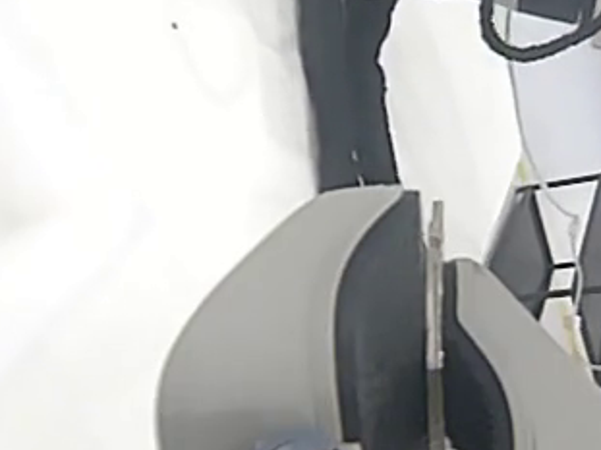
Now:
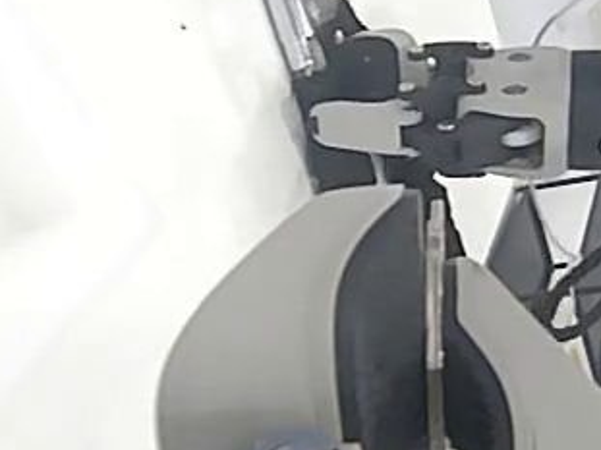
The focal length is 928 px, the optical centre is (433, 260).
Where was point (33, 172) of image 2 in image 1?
[24, 171]
